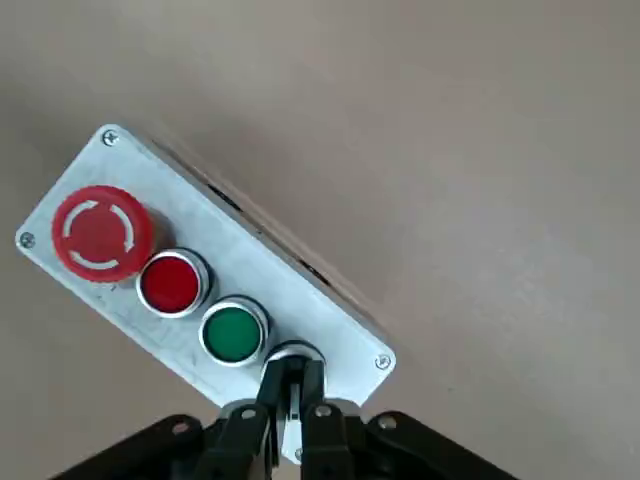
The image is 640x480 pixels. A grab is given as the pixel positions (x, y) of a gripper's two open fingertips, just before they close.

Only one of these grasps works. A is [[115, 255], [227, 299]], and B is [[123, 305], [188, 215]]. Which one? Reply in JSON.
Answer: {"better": "B", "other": "too_narrow"}

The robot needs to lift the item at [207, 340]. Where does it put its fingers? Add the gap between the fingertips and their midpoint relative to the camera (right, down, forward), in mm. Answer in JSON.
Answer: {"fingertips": [[137, 322], [207, 230]], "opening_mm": 52, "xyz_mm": [-64, 15, 166]}

